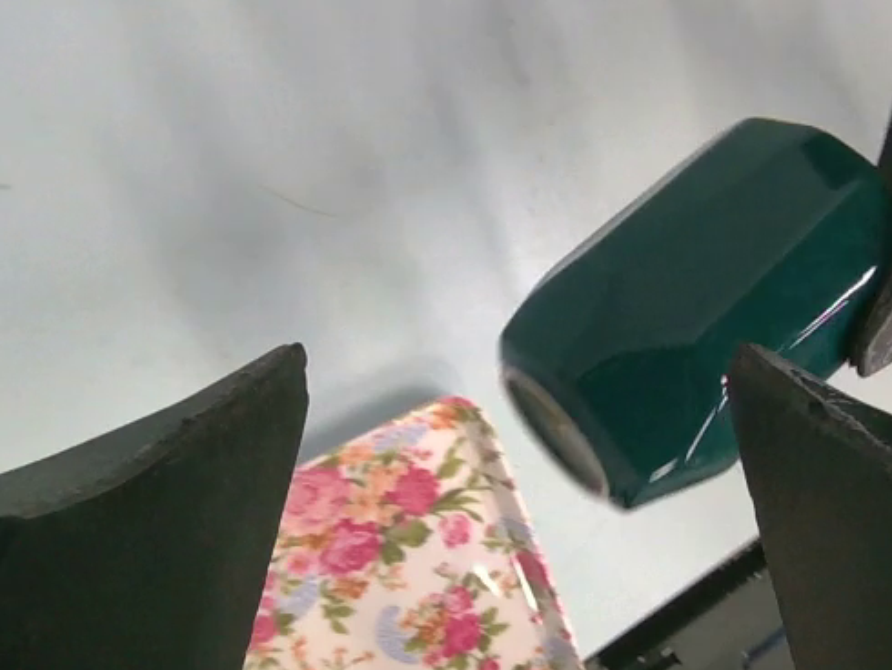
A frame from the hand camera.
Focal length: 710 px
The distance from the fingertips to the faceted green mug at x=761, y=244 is 8.0 cm.
